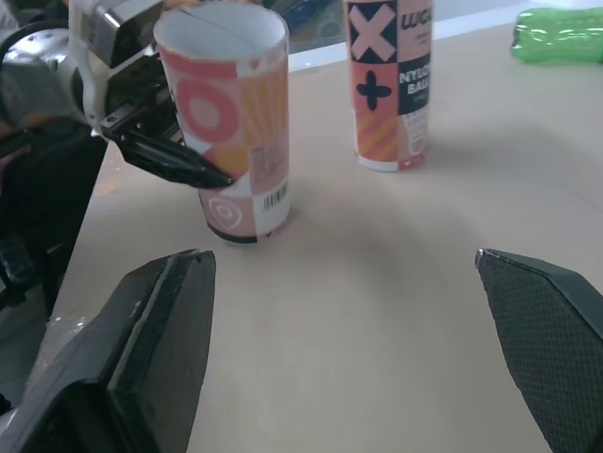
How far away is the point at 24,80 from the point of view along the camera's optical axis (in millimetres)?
283

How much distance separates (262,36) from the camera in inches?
8.26

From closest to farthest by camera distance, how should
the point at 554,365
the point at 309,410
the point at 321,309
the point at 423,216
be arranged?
the point at 554,365 < the point at 309,410 < the point at 321,309 < the point at 423,216

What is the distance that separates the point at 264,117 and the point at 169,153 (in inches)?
2.68

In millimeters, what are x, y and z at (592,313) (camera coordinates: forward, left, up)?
(64, -49, -15)

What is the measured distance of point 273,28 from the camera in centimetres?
21.2

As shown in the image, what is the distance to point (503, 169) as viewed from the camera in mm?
320

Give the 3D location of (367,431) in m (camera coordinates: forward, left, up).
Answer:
(0.171, -0.029, -0.090)

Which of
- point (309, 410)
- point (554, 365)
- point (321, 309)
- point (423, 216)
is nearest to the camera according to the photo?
point (554, 365)

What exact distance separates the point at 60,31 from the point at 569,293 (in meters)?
0.34

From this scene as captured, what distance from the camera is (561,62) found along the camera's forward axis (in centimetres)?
47.3

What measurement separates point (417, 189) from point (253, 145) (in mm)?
147

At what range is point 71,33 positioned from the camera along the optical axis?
23.5 cm

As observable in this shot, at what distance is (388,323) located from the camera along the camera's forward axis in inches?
8.45

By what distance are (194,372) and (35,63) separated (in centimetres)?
29.2

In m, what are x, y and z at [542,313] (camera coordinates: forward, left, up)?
(0.074, -0.047, -0.017)

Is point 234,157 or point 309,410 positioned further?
point 234,157

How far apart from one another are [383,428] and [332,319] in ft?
0.22

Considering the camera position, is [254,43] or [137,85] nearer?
[254,43]

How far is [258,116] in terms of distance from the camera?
22.8cm

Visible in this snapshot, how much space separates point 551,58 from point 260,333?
1.645ft

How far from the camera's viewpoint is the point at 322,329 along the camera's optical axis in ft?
0.72

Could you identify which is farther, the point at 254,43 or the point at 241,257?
the point at 241,257
